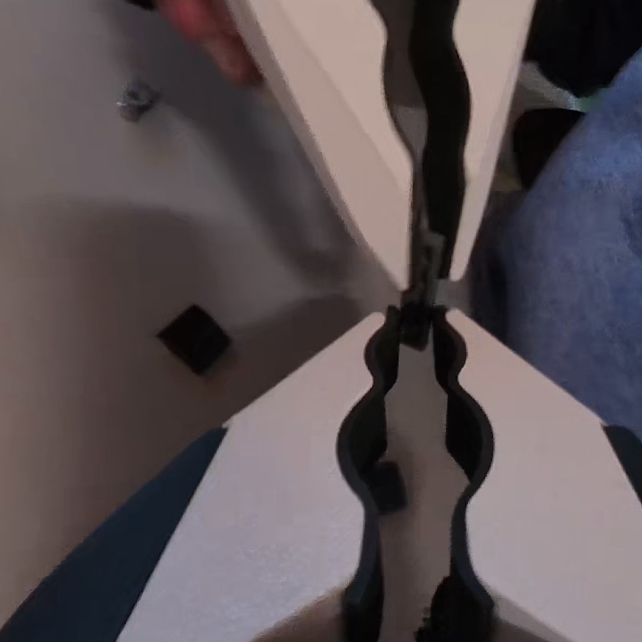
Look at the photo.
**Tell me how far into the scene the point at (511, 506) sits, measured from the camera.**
75 millimetres

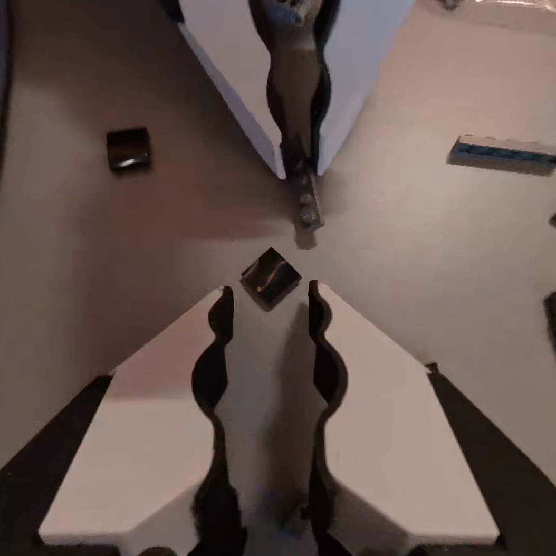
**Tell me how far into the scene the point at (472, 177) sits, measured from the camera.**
174 millimetres

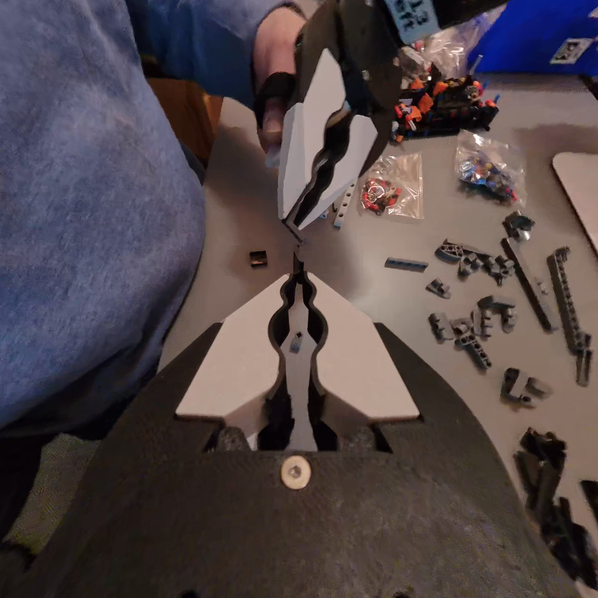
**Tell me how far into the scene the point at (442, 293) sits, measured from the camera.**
242 millimetres

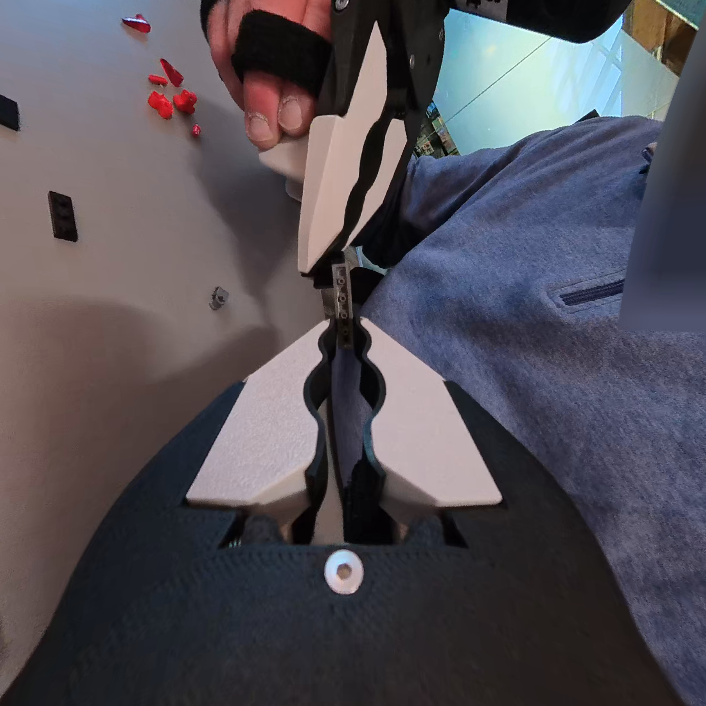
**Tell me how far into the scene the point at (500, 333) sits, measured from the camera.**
223 millimetres

